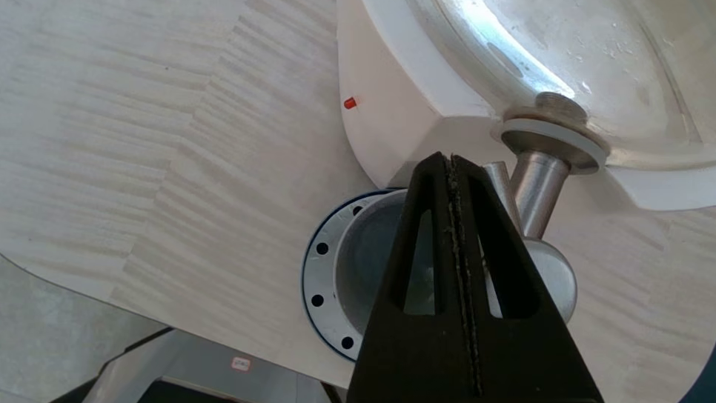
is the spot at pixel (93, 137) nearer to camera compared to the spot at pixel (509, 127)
nope
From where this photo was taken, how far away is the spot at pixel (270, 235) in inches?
14.7 inches
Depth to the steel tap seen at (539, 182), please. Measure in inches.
5.3 inches
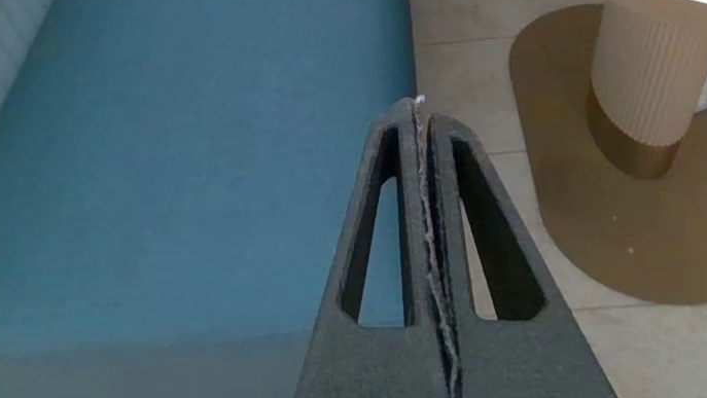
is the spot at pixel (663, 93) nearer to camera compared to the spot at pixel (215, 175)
nope
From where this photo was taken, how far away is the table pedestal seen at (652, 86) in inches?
40.5 inches
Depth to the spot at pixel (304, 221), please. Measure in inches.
25.7 inches
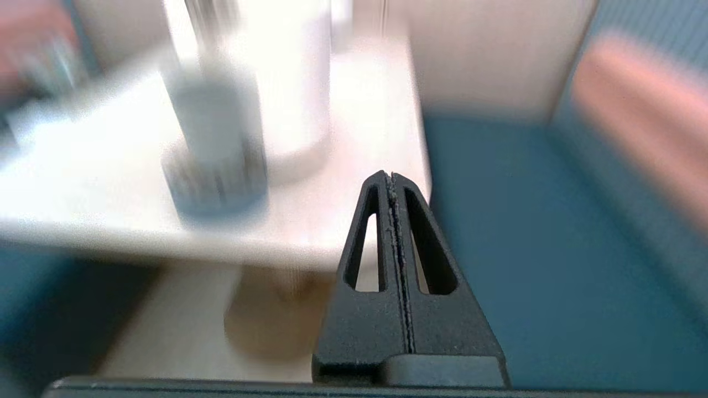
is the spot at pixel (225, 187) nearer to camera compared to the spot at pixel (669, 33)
yep
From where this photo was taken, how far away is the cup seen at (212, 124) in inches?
16.0 inches
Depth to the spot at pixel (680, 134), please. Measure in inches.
32.1 inches
